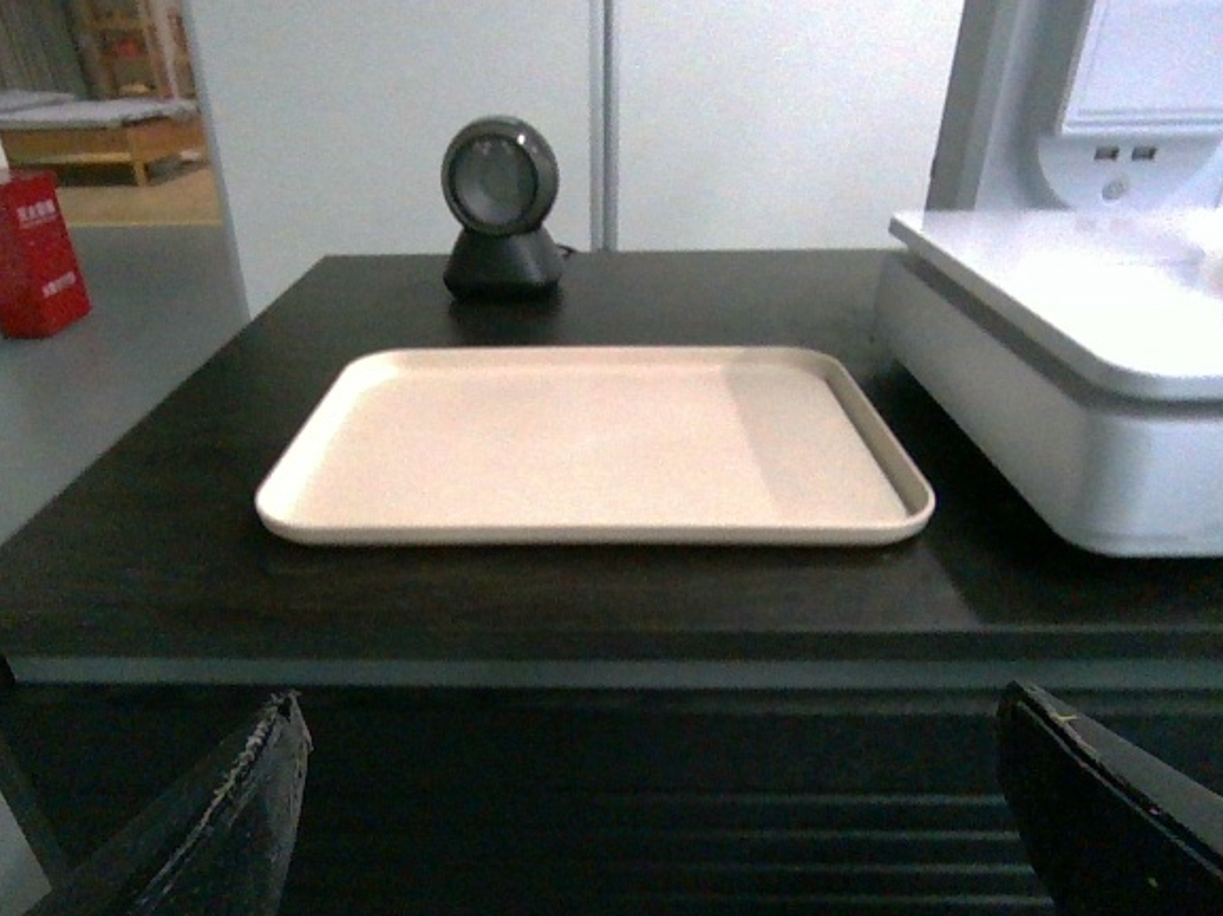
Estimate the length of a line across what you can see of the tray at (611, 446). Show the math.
Real size ≈ 30.7 cm
Edges: (289, 446), (899, 446)
Size in the image = 899 - 289 = 610 px
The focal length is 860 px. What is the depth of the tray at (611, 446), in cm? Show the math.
Depth = focal length × real size / size in the image = 860 × 30.7 / 610 = 43.3 cm
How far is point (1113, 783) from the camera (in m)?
0.080
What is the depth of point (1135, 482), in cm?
31.0
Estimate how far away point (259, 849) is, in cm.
8.7
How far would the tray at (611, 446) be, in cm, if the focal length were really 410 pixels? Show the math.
Depth = focal length × real size / size in the image = 410 × 30.7 / 610 = 20.6 cm
